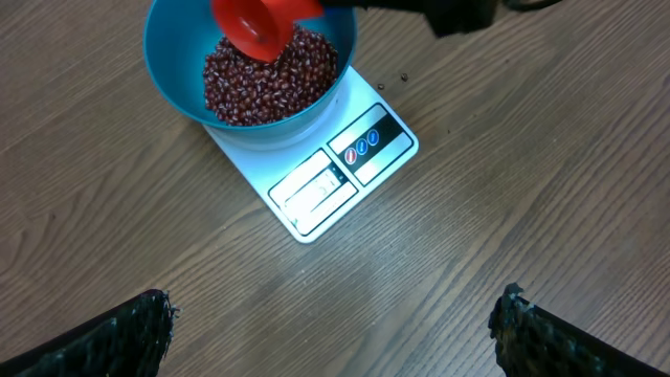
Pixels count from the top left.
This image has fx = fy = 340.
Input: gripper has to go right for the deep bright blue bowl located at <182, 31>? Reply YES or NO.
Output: NO
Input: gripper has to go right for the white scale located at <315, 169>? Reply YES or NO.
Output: NO
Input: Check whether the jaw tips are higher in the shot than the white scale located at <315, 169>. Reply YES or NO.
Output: NO
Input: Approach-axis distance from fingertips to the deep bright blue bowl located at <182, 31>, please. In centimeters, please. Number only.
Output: 26.0
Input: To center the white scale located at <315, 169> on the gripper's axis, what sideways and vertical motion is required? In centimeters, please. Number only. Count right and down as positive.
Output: (-2.0, 5.4)
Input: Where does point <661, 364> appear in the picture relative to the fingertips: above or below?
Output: below
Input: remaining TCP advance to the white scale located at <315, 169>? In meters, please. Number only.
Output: 0.231
